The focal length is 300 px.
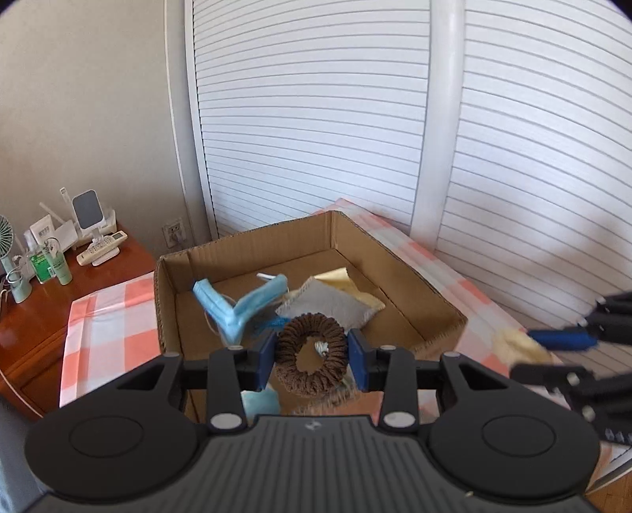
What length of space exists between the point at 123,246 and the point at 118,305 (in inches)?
11.53

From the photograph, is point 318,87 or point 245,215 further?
point 245,215

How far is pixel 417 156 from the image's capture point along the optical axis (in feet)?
1.475

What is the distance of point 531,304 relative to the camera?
387 millimetres

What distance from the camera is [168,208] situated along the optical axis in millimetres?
909

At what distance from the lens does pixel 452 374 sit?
75mm

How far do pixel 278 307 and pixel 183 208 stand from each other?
0.794 m

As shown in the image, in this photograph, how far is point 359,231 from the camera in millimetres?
364

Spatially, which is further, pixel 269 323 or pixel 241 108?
pixel 241 108

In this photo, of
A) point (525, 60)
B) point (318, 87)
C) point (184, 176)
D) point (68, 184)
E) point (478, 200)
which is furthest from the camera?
point (184, 176)

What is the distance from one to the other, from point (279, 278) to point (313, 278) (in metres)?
0.044

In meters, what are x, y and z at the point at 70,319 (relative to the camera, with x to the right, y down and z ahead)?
(-0.364, 0.084, 0.327)

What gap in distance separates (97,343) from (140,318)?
71mm

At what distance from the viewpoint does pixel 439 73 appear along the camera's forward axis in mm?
319

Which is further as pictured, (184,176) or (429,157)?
(184,176)

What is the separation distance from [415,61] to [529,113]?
0.193 meters

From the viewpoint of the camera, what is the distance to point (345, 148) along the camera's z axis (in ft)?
1.751

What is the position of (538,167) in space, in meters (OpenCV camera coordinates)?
(0.305, -0.130, 0.296)

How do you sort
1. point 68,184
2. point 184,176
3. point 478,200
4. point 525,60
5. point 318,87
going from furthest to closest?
point 184,176 → point 68,184 → point 318,87 → point 478,200 → point 525,60

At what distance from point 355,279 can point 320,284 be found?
6.5 centimetres

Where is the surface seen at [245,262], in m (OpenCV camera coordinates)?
(-0.089, -0.002, 0.381)

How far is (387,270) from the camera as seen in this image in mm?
329

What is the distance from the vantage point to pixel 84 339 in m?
0.296
